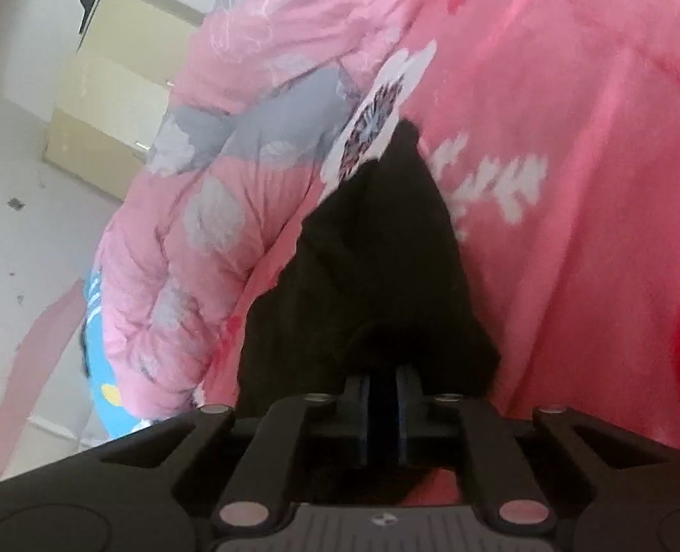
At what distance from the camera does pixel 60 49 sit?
89.69 inches

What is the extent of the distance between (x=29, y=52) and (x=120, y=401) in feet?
8.577

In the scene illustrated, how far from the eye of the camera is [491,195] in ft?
0.601

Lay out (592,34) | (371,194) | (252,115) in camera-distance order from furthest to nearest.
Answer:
(252,115), (371,194), (592,34)

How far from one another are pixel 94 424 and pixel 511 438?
1567 millimetres

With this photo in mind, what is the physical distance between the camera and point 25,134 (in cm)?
234.1

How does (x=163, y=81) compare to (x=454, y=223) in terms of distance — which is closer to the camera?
(x=454, y=223)

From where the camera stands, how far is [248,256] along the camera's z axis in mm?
675

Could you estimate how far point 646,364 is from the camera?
0.303 ft

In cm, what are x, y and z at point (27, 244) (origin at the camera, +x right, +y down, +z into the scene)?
(-141.3, -13.0, 182.9)

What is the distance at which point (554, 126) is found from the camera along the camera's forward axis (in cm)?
15.9

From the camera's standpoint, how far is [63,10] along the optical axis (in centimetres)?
214.8

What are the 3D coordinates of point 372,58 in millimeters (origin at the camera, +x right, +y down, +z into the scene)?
(38, -276, 566)

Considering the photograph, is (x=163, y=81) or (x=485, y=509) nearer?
(x=485, y=509)

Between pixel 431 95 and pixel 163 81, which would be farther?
pixel 163 81

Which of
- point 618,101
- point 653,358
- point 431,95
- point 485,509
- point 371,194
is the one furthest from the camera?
point 431,95

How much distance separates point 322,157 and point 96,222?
78.48 inches

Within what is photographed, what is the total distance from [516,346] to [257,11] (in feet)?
1.738

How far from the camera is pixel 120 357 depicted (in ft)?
2.471

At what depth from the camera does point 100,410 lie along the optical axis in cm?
89.6

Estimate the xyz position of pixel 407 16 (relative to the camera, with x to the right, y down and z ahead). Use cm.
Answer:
(7.8, -32.3, 53.1)

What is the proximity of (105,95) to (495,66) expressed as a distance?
2.364 meters

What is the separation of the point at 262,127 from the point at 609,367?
22.27 inches
